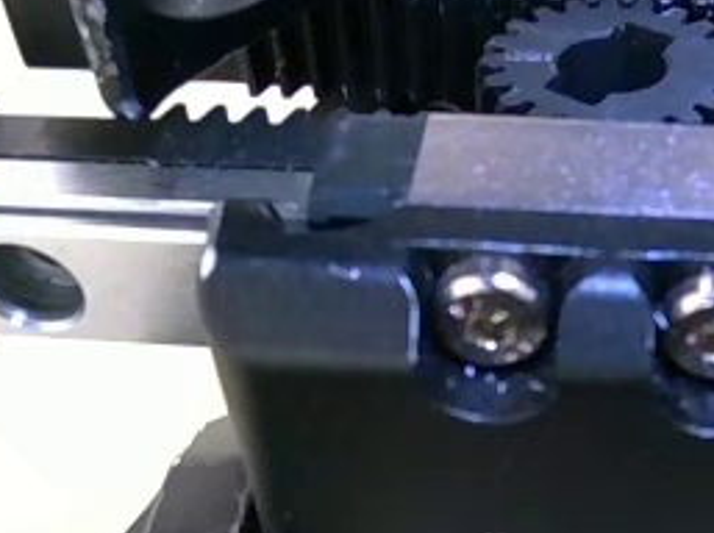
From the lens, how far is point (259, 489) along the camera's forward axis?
63mm

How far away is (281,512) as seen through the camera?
63mm

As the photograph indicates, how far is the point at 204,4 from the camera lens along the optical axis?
72 millimetres

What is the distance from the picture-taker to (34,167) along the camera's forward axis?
0.07 m

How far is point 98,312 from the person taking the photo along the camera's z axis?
2.58 inches

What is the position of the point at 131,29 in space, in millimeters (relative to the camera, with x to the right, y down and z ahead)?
(-13, -14, 70)

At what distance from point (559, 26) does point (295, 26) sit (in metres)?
0.02

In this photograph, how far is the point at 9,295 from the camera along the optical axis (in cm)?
6.7

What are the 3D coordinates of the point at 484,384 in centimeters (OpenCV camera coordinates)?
(0.7, 0.6, 5.7)

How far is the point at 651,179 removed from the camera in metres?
0.06

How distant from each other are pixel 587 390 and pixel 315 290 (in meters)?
0.01

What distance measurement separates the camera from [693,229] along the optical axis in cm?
5.3

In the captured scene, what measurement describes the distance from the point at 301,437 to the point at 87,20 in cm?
2.9

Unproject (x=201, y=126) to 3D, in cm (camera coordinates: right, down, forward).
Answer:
(-0.9, -0.8, 6.8)

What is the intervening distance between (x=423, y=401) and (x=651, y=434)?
0.01 metres

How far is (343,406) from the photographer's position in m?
0.06
